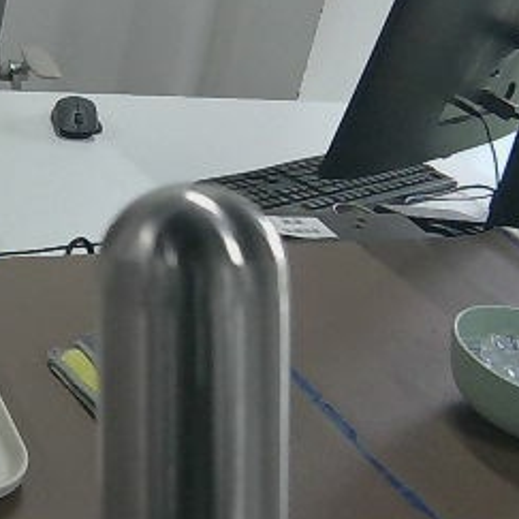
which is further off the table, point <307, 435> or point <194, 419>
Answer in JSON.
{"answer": "point <194, 419>"}
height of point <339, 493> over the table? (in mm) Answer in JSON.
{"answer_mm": 0}
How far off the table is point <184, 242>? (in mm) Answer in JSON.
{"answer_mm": 346}
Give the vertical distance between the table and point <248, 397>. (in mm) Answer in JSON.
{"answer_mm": 334}
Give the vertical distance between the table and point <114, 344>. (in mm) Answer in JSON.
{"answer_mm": 334}
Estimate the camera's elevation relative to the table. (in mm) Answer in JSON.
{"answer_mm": 387}
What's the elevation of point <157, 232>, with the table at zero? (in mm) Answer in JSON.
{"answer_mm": 345}
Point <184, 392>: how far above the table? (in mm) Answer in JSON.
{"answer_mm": 334}
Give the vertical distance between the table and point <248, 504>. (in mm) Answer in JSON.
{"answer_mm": 324}
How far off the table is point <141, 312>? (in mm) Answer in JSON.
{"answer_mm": 339}
